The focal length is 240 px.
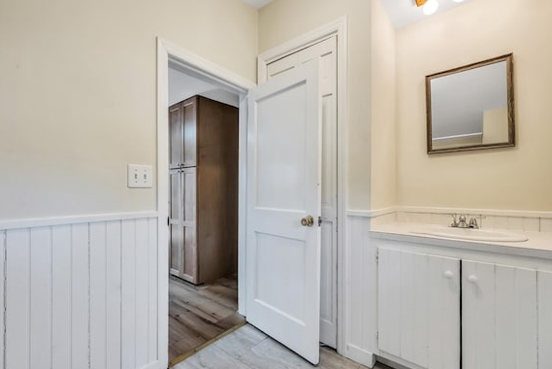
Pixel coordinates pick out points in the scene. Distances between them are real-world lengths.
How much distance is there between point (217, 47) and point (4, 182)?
1.41 m

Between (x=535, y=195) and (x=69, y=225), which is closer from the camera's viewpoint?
(x=69, y=225)

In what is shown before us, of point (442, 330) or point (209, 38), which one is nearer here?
point (442, 330)

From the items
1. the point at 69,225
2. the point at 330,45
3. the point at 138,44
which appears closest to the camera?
the point at 69,225

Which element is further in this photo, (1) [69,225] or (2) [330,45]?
(2) [330,45]

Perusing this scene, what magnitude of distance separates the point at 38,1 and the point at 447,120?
2.35 metres

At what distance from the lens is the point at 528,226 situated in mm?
1466

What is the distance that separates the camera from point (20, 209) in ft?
3.18

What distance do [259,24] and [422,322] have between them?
2411 millimetres

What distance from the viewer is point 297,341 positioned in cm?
154

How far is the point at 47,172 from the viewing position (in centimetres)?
103

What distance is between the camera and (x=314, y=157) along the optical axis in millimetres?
1467

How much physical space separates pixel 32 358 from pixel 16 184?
2.41 ft

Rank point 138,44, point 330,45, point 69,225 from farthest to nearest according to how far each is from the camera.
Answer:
point 330,45 > point 138,44 > point 69,225

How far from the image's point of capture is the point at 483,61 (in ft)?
5.25

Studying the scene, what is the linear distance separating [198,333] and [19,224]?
1357 mm

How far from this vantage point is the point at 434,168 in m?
1.79

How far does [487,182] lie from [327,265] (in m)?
1.18

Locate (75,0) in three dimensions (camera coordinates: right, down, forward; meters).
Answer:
(-0.92, -0.84, 1.12)

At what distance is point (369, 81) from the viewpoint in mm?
1490

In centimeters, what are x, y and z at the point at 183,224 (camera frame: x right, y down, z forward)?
(-110, 48, 285)

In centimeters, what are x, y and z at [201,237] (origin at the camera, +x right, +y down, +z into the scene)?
(-86, 61, 275)

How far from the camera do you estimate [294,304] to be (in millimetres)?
1592
